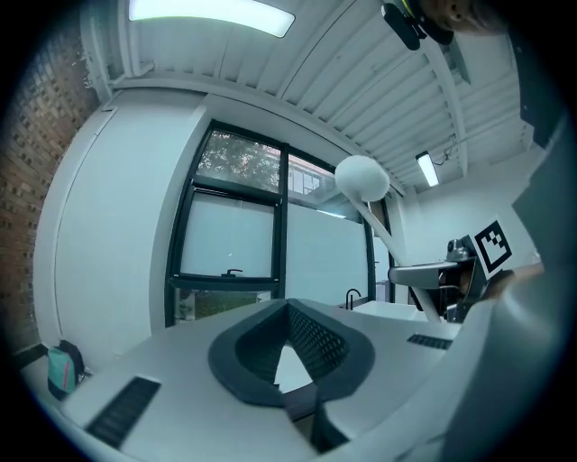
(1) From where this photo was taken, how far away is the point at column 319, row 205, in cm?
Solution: roughly 231.8 cm
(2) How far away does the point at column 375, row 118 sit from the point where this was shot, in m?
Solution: roughly 1.820 m
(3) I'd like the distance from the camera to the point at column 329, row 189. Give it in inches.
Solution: roughly 99.9 in
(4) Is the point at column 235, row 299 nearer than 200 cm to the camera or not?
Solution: yes
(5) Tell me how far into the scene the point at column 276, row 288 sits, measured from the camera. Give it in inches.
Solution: roughly 59.5 in
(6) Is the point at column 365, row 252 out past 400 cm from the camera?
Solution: no
